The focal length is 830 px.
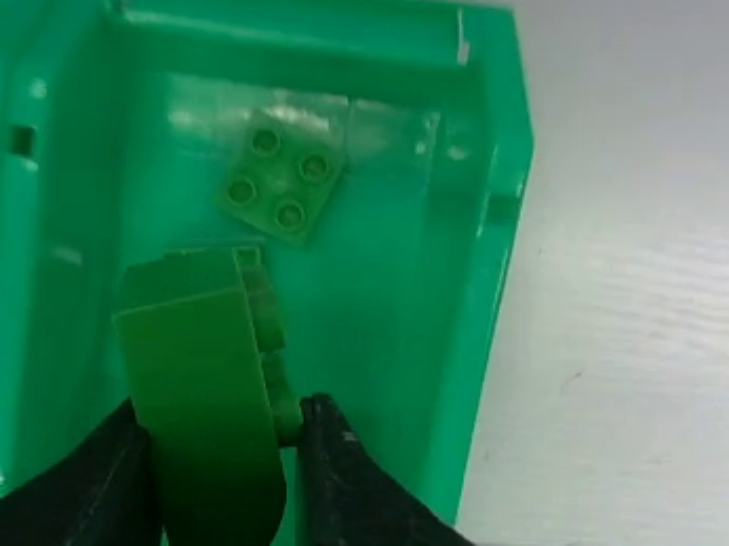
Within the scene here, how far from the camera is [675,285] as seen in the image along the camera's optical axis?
0.278 meters

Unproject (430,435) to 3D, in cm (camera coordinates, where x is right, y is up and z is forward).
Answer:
(1.6, -3.9, 20.1)

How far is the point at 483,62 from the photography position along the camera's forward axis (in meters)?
0.216

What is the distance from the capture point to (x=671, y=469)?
282 millimetres

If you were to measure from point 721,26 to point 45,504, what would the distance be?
0.255 m

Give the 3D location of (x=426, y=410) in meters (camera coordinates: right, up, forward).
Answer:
(0.015, -0.034, 0.209)

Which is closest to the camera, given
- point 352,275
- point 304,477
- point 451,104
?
point 304,477

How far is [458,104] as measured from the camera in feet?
0.790

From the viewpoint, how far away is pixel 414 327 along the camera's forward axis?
267 mm

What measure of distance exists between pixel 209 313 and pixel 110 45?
133mm

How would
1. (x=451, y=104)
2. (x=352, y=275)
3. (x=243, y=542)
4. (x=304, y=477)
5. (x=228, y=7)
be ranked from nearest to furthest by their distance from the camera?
(x=304, y=477)
(x=243, y=542)
(x=228, y=7)
(x=451, y=104)
(x=352, y=275)

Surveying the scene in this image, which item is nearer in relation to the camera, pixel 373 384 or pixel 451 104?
pixel 451 104

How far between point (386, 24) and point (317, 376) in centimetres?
11.1

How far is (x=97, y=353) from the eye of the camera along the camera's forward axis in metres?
0.256

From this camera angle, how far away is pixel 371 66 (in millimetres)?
228

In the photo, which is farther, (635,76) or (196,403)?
(635,76)

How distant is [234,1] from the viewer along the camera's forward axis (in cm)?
22.4

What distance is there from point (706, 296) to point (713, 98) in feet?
0.203

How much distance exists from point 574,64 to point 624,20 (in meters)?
0.020

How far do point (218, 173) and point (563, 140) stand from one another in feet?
0.360

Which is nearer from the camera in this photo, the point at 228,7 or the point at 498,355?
the point at 228,7

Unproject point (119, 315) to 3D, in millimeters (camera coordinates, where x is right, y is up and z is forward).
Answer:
(-35, -6, 114)

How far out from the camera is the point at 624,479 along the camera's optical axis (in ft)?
0.924
